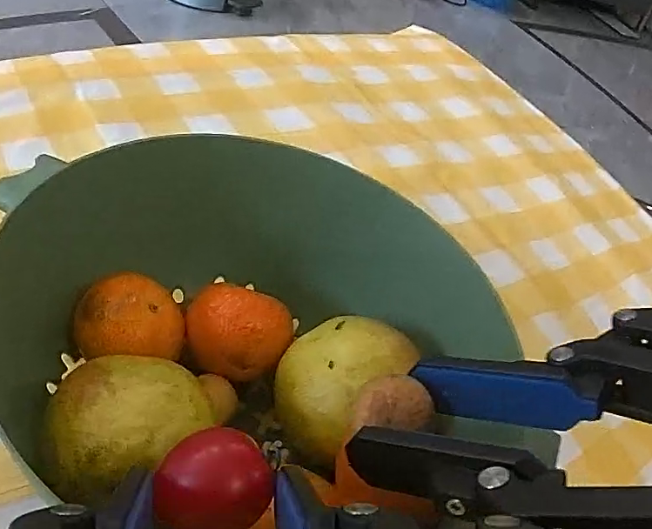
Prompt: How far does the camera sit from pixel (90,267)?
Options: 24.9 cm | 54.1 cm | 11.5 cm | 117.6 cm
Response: 24.9 cm

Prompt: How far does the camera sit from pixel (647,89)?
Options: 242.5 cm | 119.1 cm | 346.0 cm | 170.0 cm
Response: 242.5 cm

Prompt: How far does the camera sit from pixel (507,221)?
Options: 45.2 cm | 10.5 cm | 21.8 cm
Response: 45.2 cm

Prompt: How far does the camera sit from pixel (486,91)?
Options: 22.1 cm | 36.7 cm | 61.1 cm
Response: 61.1 cm

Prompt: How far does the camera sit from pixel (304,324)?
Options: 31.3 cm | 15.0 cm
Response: 31.3 cm

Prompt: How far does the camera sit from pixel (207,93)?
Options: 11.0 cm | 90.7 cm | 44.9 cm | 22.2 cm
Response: 44.9 cm

